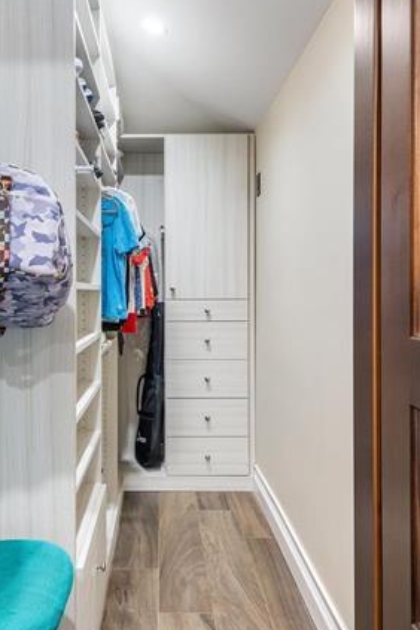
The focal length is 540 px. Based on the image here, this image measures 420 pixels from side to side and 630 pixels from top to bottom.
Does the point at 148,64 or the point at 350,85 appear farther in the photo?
the point at 148,64

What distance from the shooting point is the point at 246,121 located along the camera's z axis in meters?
3.24

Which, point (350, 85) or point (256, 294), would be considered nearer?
point (350, 85)

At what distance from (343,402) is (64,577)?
1.03 meters

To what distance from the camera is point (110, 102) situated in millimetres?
2426

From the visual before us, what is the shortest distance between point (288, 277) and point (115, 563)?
1533mm

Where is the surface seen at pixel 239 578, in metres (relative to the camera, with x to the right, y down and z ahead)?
(0.12, 1.13, 2.37)

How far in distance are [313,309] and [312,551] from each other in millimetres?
956

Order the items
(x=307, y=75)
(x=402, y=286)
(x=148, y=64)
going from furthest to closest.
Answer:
(x=148, y=64), (x=307, y=75), (x=402, y=286)

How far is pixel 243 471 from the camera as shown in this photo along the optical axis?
3.44 metres

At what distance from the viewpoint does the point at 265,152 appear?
10.2ft

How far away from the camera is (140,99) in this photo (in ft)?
10.4

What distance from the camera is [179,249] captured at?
3.37 meters

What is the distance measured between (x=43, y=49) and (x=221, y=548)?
227 cm

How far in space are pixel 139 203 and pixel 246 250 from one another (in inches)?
34.3

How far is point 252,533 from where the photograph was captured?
2.82m

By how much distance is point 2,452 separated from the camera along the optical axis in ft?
4.78

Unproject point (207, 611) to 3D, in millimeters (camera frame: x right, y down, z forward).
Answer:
(-13, 1137, 2128)

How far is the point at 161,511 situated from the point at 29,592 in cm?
202

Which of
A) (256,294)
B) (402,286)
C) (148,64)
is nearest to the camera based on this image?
(402,286)

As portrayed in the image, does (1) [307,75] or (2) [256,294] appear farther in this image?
(2) [256,294]

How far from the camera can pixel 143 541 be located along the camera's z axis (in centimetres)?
271

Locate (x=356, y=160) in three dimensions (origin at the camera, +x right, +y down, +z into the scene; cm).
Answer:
(19, -21, 72)
